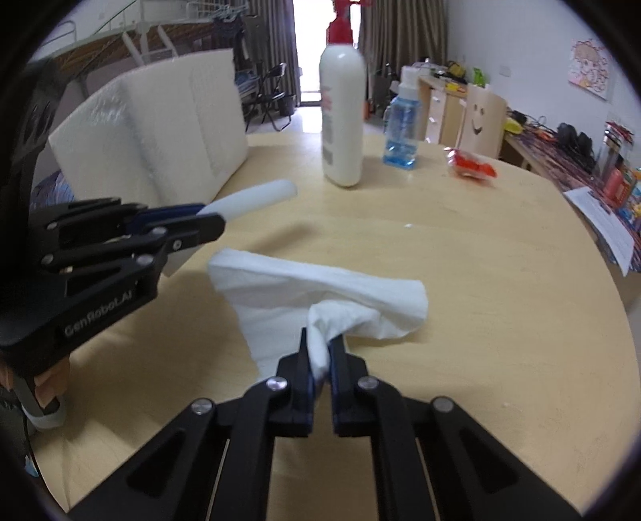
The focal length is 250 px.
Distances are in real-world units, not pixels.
Let me check the distance from pixel x=282, y=113 to pixel x=131, y=194.
The Euclidean distance from pixel x=282, y=113 to pixel x=131, y=194 measures 3.081 m.
depth from camera for pixel x=347, y=62
The depth of pixel x=347, y=62 is 0.139 m.
Please determine how far apart pixel x=393, y=142 and pixel x=215, y=150 are.
distance from pixel x=393, y=142 to pixel x=215, y=150 is roughly 0.195 m
Depth estimate for pixel x=147, y=299, please.
Pixel x=147, y=299 sits 0.080 m from the camera.
Give the depth of pixel x=282, y=113 relative to the camera.
Looking through the camera, pixel x=282, y=113 is about 2.554 m away.
